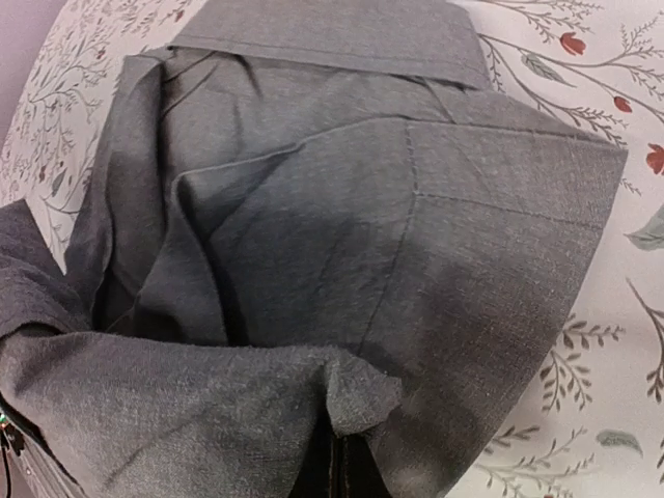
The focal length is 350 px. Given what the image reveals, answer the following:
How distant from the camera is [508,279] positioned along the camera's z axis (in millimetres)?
101

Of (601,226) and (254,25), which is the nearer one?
(601,226)

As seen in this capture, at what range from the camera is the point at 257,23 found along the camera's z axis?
144 mm

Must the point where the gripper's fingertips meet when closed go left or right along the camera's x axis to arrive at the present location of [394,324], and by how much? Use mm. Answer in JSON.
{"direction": "right", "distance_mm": 19}

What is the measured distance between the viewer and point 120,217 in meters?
0.154

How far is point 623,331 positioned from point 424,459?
82mm

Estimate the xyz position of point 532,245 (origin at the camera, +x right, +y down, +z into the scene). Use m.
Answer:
(0.062, 0.000, 0.099)

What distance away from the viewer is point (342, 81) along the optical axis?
127 millimetres

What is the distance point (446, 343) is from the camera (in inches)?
4.17

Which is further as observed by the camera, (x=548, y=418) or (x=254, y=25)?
(x=254, y=25)

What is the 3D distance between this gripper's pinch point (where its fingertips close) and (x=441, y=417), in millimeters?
36

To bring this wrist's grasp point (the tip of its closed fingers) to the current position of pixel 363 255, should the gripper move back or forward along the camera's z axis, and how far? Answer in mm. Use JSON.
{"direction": "forward", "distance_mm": 26}

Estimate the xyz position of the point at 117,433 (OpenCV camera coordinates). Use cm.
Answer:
(-5.7, 4.9, 7.2)

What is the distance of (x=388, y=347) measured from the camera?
113 millimetres

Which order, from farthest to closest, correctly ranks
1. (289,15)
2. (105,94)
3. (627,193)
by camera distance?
(105,94) > (289,15) > (627,193)

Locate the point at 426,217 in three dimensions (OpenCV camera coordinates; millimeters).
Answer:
(30, -10, 112)

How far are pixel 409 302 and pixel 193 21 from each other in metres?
0.184

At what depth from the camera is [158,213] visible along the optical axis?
150 mm

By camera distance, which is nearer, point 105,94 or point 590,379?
point 590,379

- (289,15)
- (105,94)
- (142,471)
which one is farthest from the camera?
(105,94)

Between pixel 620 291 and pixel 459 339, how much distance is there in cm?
6.1

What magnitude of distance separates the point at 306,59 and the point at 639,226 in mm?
143

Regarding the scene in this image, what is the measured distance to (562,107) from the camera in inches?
4.08

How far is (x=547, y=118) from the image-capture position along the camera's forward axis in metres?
0.102

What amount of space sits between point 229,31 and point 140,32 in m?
0.126

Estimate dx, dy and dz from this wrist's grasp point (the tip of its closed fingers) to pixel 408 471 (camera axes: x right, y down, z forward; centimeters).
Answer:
(2.5, 2.7, 1.3)

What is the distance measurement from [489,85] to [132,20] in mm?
279
